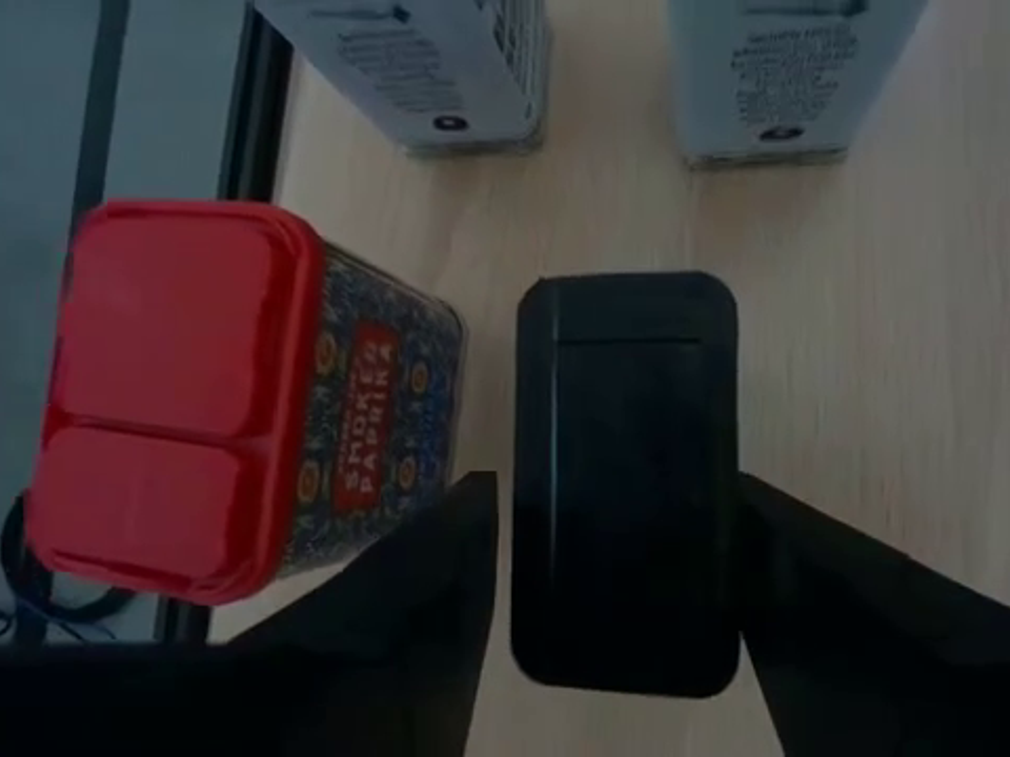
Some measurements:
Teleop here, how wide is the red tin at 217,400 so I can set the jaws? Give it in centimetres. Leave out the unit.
8.7
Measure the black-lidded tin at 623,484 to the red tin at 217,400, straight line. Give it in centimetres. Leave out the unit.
6.6
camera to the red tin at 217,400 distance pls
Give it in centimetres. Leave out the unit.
10.8
